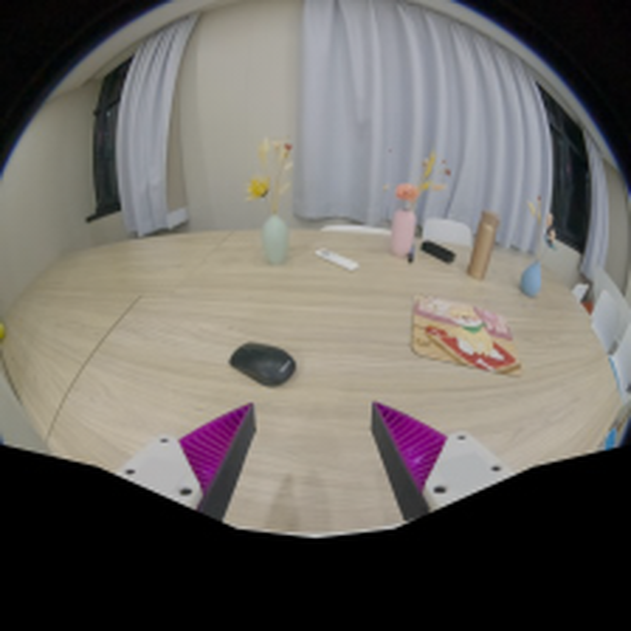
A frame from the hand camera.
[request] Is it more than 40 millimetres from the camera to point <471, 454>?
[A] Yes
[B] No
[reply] A
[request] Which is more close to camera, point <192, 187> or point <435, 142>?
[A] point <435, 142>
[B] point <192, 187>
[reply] A
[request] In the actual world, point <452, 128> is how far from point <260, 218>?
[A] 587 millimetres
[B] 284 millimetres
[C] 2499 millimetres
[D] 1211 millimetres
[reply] D
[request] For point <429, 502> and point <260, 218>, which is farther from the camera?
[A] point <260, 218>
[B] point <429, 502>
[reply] A
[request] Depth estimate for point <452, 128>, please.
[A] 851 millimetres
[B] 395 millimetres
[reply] A
